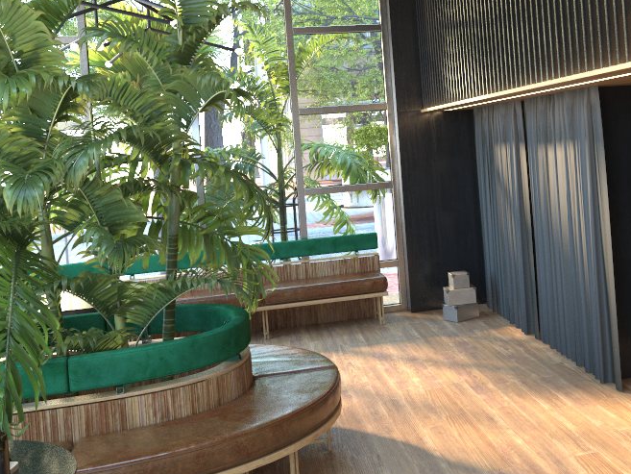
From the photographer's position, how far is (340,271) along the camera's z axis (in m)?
8.72

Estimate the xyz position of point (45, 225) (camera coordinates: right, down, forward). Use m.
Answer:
(-1.46, -0.08, 5.03)

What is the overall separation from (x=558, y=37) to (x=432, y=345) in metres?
3.34

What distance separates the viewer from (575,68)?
457 cm

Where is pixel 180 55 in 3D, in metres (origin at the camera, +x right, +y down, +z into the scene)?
(-0.78, -1.05, 5.03)

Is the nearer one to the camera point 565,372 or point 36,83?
point 36,83

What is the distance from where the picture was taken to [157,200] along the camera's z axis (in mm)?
5486

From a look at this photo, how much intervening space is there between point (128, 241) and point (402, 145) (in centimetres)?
446

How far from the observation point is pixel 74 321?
558 centimetres

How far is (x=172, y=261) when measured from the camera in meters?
5.26

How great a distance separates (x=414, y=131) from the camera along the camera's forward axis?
8.60 meters

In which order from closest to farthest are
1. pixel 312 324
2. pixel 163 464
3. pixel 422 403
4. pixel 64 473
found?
pixel 64 473 → pixel 163 464 → pixel 422 403 → pixel 312 324

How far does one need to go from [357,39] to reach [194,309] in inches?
164

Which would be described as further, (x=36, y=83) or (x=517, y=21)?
(x=517, y=21)

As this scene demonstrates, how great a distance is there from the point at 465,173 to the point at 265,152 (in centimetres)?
204

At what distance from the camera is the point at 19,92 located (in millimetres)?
4677

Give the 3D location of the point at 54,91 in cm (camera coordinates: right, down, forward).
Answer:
(-135, -77, 469)

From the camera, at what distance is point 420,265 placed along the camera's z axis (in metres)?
8.74

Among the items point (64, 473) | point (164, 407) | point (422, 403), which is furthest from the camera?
point (422, 403)

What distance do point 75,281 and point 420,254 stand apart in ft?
15.1

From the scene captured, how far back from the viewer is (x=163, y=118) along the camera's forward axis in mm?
5207

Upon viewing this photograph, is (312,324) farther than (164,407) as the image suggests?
Yes

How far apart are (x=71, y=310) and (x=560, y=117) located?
3705 millimetres
